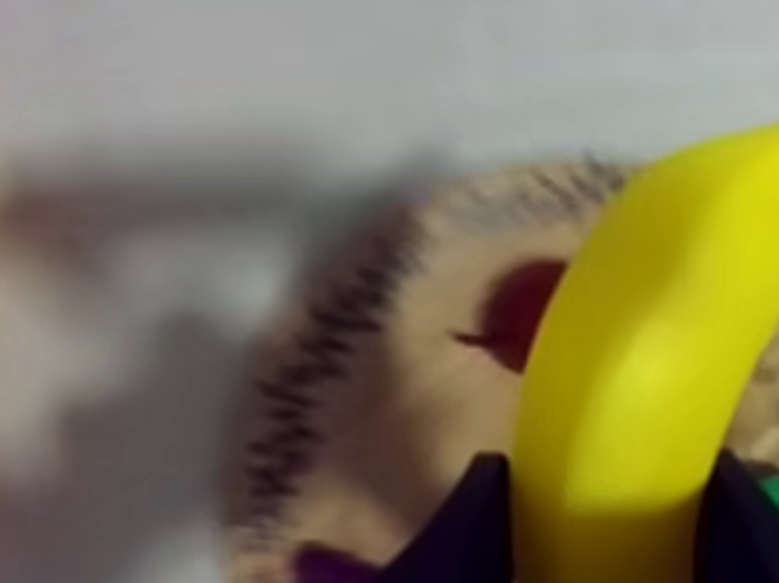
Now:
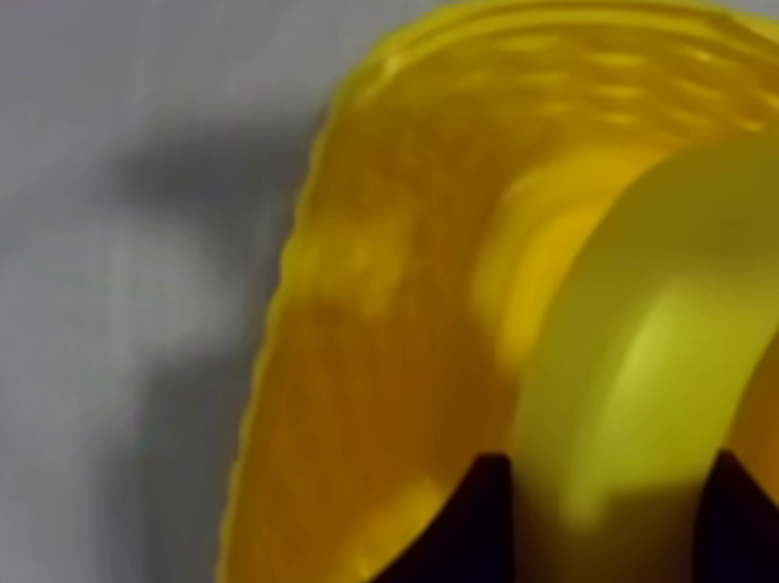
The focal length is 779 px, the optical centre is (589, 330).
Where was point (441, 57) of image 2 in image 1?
out of view
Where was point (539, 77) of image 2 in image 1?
out of view
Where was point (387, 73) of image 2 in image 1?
out of view
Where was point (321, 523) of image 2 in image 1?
out of view
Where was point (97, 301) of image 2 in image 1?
out of view
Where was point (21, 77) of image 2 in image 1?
out of view
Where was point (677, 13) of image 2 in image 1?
out of view
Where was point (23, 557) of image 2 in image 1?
out of view
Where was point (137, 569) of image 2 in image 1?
out of view
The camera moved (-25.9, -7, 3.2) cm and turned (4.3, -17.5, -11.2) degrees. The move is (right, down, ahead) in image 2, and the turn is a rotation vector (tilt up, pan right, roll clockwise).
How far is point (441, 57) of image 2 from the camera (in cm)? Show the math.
Same point in image 1: out of view, so can't triangulate
Estimated depth ≈ 19.5 cm
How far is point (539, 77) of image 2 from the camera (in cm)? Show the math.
Same point in image 1: out of view, so can't triangulate
Estimated depth ≈ 22.7 cm
